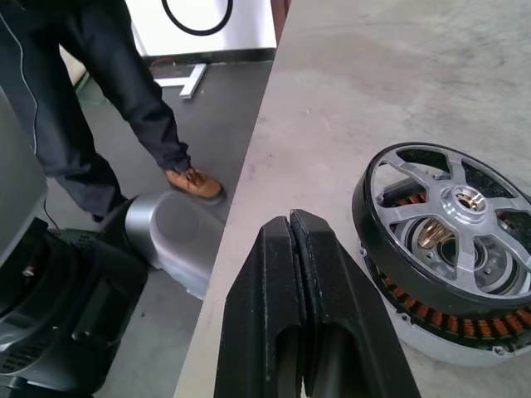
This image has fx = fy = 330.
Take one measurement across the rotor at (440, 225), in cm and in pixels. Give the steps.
True span ≈ 9.7 cm
Endpoints: (440, 146), (440, 360)
Span in the image = 360 − 146 = 214 px
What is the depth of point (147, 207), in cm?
34.6
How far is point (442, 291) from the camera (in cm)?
11.6
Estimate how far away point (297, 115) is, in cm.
26.7
